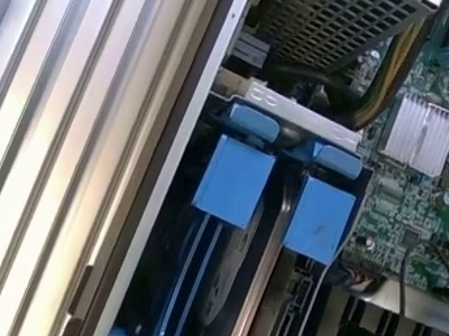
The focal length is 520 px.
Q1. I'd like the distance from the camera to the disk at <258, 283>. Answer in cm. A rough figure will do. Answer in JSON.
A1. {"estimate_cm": 18}

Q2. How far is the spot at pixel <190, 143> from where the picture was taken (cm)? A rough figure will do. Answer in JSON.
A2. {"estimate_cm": 17}

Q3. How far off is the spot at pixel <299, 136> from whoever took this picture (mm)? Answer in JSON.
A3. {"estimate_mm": 181}

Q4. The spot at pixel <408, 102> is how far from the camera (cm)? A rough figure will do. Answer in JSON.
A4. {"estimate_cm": 33}

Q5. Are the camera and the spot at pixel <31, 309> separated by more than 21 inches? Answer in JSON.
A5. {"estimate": false}

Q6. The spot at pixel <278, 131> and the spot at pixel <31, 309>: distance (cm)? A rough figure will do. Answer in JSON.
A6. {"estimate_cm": 21}

